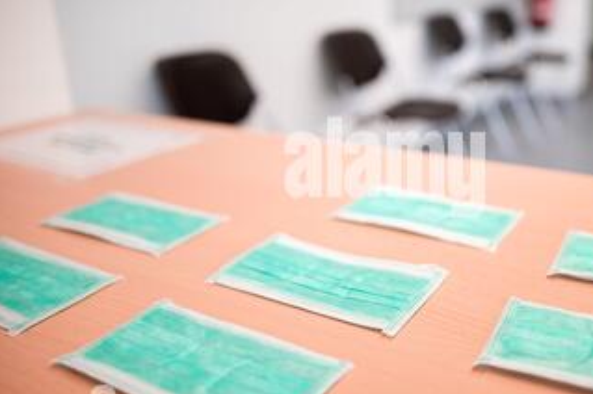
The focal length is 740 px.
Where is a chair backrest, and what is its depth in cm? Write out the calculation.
Location: (207, 86)
Endpoints: (157, 69), (253, 103)
Size in pixels = sqrt((253 - 157)**2 + (103 - 69)**2) = 102 px
Physical size ~ 34.9 cm
Depth = focal length * physical size / size in pixels = 740 * 34.9 / 102 = 253.2 cm
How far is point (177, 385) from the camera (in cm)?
120.3
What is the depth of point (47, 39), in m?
2.123
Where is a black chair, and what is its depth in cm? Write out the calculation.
Location: (368, 67)
Endpoints: (324, 38), (454, 119)
Size in pixels = sqrt((454 - 324)**2 + (119 - 38)**2) = 153 px
Physical size ~ 66.5 cm
Depth = focal length * physical size / size in pixels = 740 * 66.5 / 153 = 321.6 cm
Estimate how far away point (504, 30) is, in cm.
453.2
